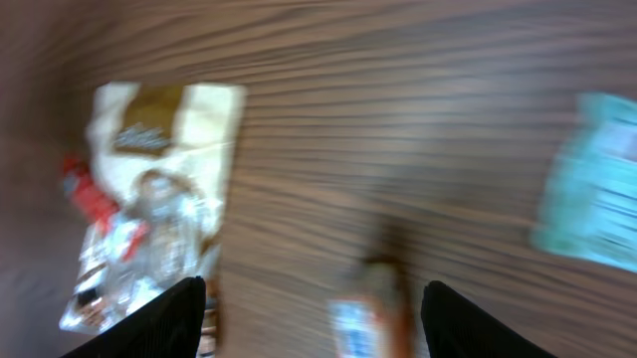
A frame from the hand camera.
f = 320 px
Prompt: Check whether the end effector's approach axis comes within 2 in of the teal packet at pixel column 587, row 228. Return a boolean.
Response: False

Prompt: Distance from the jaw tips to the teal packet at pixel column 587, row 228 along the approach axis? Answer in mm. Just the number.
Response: 60

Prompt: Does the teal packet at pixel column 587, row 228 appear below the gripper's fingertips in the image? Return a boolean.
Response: False

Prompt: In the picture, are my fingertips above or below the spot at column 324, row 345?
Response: Above

